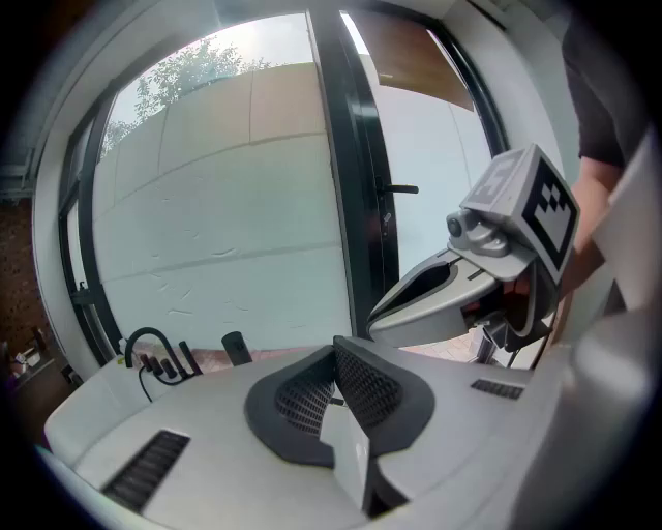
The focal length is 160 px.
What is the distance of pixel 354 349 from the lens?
0.086 metres

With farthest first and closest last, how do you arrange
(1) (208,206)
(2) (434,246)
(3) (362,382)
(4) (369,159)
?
(2) (434,246) > (1) (208,206) > (4) (369,159) > (3) (362,382)

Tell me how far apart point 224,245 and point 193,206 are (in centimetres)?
20.8

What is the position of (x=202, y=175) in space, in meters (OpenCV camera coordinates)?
(-0.490, -0.337, 0.441)

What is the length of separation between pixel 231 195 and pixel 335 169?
37.5cm

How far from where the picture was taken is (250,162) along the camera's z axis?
455 mm

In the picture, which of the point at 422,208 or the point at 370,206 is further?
the point at 422,208

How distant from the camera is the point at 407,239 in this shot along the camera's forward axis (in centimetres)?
56.1

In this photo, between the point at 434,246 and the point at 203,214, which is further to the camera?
the point at 434,246

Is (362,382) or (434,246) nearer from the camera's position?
(362,382)

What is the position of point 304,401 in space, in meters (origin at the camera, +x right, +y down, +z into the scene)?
(-0.015, 0.075, 0.069)

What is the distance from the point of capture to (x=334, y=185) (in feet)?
1.647

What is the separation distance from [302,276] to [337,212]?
0.858 ft

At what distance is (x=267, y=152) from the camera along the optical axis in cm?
45.4

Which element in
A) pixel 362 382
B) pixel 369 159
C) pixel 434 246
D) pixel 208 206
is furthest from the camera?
pixel 434 246

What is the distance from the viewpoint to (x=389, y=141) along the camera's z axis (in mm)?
478

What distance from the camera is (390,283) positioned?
1.740ft

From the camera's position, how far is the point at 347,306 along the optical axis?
0.607m

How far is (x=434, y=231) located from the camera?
0.569m

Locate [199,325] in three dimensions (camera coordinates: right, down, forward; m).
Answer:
(-0.599, 0.275, 0.552)

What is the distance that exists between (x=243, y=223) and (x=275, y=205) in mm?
132

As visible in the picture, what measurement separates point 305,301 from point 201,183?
24.02 inches

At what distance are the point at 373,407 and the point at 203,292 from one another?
0.721 meters
